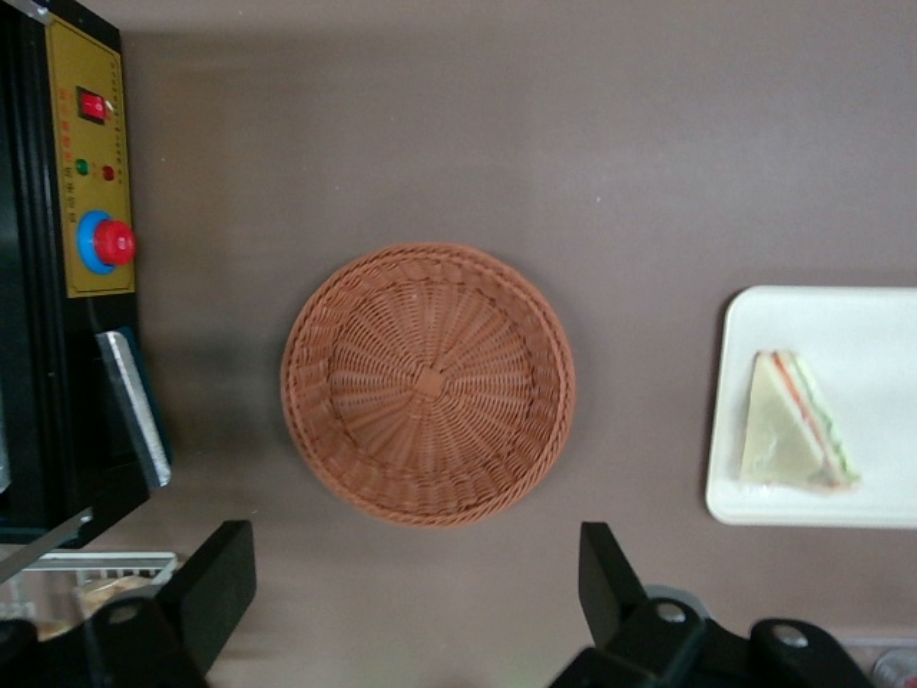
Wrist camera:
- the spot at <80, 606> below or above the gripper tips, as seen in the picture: Below.
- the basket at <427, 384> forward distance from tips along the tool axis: 42.1 cm.
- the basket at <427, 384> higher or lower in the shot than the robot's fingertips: Higher.
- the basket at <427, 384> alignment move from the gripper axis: Left by 2.2 cm; down by 5.3 cm.
